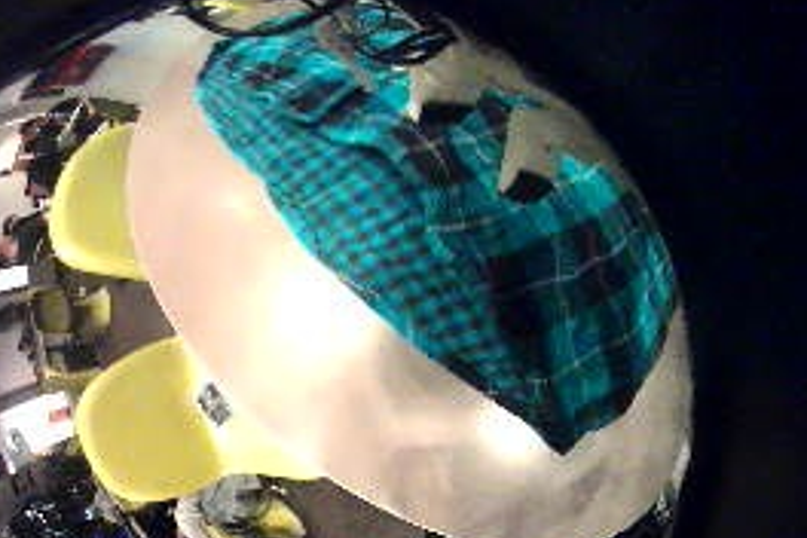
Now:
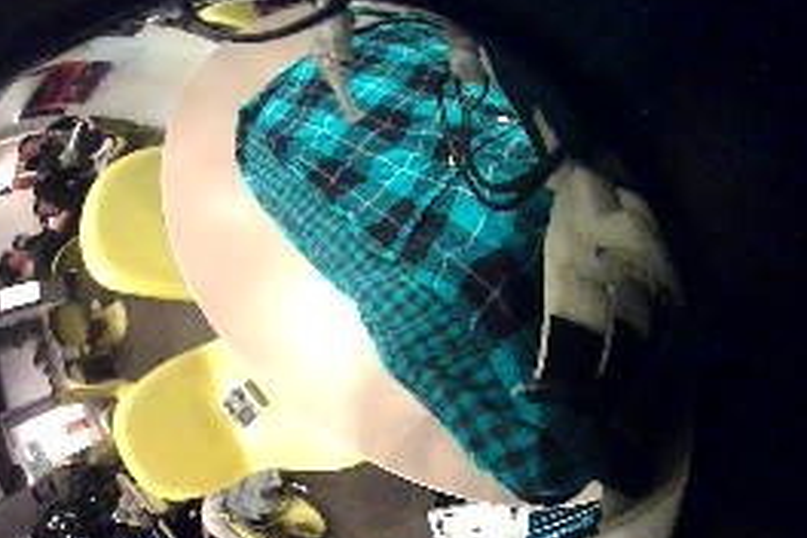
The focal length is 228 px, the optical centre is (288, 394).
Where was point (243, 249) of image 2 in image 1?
[196, 208]
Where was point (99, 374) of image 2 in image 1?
[79, 363]
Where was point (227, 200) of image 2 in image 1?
[187, 156]
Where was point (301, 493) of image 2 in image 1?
[280, 496]
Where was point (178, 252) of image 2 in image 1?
[134, 221]
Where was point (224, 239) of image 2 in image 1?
[178, 200]
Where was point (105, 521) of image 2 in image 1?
[82, 515]
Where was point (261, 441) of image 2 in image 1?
[235, 443]
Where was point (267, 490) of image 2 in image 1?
[244, 493]
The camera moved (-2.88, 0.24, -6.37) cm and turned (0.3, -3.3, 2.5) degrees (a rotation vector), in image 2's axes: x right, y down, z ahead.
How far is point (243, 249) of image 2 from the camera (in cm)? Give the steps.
Match in image 1: (196, 208)
Lens distortion: too large to triangulate
Depth ≈ 22.6 cm
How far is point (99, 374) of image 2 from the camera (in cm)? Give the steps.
Match in image 1: (79, 363)
Lens distortion: too large to triangulate
Depth ≈ 273.6 cm
